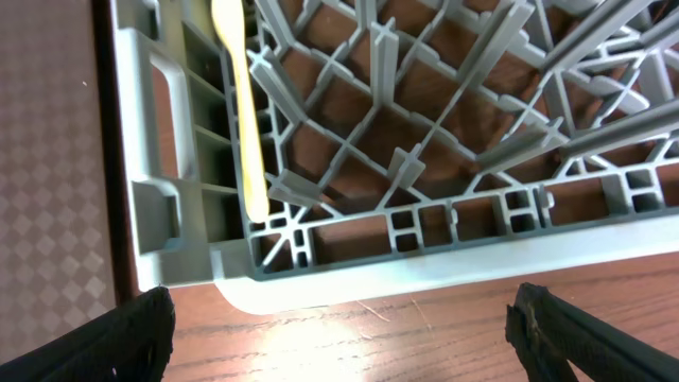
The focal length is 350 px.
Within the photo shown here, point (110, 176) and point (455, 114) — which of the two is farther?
point (110, 176)

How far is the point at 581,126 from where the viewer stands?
21.3 cm

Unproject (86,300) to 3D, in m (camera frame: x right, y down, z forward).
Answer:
(-0.175, 0.078, 0.239)

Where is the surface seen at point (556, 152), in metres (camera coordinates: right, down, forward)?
(0.136, -0.023, 0.212)

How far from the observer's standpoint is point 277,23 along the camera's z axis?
0.205 metres

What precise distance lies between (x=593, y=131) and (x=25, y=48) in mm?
392

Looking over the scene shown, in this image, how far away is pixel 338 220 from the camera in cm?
21.0

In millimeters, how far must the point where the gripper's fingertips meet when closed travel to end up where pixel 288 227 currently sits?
121

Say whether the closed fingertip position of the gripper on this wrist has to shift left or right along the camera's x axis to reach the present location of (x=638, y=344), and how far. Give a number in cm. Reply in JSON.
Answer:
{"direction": "right", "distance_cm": 5.6}

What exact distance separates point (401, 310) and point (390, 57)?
0.151 m

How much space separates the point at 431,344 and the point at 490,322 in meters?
0.039

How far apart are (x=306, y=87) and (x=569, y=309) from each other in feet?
0.654

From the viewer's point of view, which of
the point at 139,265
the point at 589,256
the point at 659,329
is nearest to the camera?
the point at 139,265

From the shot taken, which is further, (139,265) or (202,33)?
(202,33)

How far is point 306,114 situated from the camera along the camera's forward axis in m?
0.217

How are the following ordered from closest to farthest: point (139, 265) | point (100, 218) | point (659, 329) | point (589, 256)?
point (139, 265)
point (589, 256)
point (659, 329)
point (100, 218)

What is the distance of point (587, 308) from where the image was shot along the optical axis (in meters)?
0.207

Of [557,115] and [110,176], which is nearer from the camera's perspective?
[557,115]

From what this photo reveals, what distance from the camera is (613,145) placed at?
171 mm

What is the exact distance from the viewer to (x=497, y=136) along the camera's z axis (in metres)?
0.219

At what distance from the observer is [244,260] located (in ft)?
0.667

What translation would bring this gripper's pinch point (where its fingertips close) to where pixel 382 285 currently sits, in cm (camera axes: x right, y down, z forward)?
(2.6, 1.9, 9.8)

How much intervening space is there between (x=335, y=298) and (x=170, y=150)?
154 mm

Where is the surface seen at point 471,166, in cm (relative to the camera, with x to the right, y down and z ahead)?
(8.5, -1.5, 21.7)

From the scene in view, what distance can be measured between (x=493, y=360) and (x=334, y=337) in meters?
0.099

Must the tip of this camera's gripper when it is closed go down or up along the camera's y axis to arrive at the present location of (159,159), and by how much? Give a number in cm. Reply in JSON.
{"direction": "up", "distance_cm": 4.7}

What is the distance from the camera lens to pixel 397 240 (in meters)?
0.210
